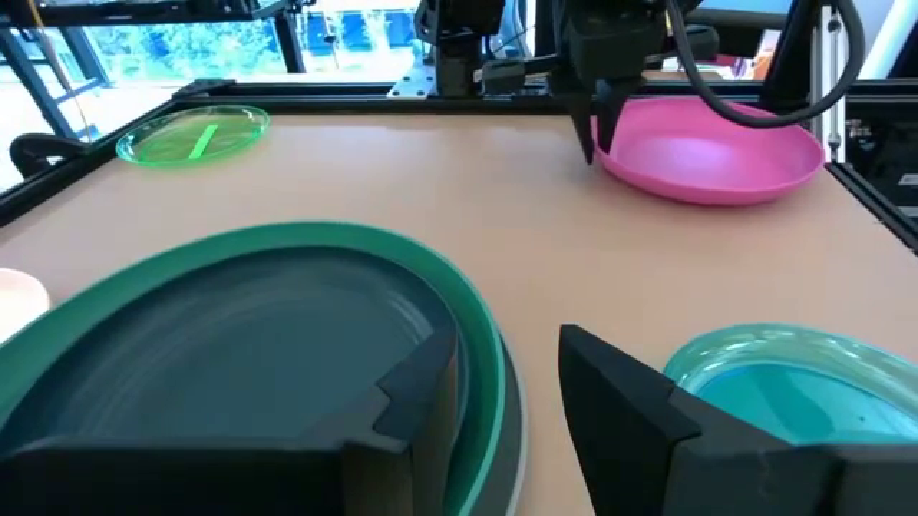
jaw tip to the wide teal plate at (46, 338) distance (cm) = 25.4
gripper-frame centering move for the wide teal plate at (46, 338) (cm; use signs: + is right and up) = -22.2, -6.0
